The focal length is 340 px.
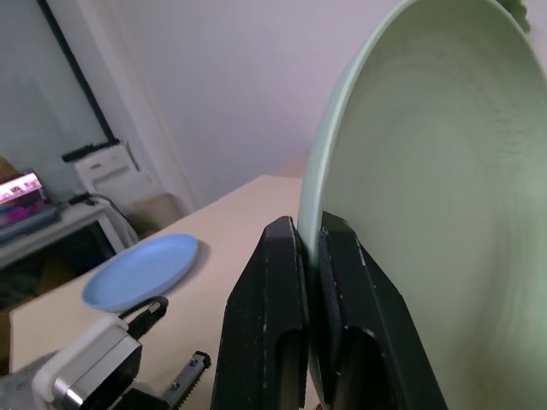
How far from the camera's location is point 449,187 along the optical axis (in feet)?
0.499

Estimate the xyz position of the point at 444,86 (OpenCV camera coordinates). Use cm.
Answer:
(7.2, -5.0, 14.2)

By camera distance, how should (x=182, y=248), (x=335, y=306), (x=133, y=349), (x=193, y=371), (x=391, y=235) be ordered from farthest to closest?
(x=182, y=248) > (x=193, y=371) > (x=133, y=349) > (x=391, y=235) > (x=335, y=306)

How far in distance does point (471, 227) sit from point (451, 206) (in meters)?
0.019

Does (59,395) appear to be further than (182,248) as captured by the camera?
No

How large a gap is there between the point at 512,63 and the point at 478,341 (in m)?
0.126

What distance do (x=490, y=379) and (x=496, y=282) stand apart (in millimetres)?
46

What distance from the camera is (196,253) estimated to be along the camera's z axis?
0.547 meters

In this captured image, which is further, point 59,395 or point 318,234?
point 59,395

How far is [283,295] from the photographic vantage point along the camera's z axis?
0.063 metres

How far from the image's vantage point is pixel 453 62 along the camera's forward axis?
0.139 metres

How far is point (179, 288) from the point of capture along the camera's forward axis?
49.5cm

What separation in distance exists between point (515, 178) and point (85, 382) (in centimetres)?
23.4

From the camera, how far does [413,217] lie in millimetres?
136

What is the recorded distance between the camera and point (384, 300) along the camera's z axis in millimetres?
64

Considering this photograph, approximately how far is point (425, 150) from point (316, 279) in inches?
3.66

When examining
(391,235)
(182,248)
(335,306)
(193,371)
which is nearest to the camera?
(335,306)

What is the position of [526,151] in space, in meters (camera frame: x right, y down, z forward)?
(0.130, -0.028, 0.173)

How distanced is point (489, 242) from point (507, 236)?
0.046 ft

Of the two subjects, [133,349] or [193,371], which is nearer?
[133,349]

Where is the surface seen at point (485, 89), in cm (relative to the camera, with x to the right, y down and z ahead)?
(9.9, -5.4, 15.6)

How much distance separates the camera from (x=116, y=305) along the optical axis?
1.610 ft

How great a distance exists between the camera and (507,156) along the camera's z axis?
0.173m
